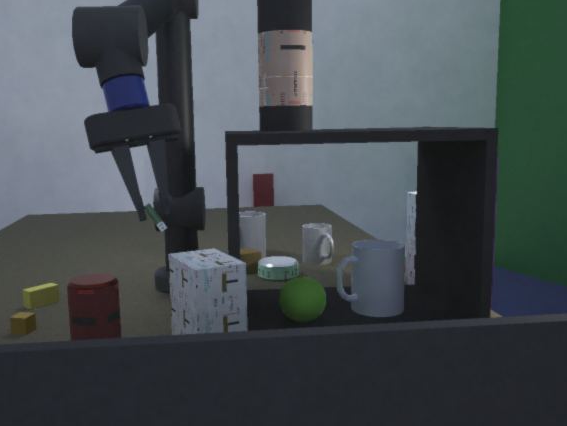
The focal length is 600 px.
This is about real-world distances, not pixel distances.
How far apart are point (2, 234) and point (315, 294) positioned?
1.267 m

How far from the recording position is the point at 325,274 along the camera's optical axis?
4.204 feet

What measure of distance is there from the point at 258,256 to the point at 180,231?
21.6 centimetres

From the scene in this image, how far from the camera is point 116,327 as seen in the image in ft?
2.568

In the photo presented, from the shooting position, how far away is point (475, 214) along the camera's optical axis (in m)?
0.862

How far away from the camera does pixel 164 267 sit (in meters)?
1.208

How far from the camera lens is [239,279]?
2.332ft

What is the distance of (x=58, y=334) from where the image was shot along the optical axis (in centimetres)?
92.4

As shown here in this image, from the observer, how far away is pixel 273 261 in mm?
1252

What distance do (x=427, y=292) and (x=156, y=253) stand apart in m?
0.719

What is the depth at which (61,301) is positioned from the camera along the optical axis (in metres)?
1.099

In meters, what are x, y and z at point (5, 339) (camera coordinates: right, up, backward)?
(-0.429, -0.195, -0.903)

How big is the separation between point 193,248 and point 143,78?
0.396 meters

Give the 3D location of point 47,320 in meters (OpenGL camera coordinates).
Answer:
(-0.398, -0.181, -0.991)

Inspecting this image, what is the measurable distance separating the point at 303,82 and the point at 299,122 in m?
0.063

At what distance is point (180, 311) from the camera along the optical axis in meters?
0.741

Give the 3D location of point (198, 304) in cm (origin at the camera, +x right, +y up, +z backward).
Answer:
(-9.8, -10.6, -68.9)

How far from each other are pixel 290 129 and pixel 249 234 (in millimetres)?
467
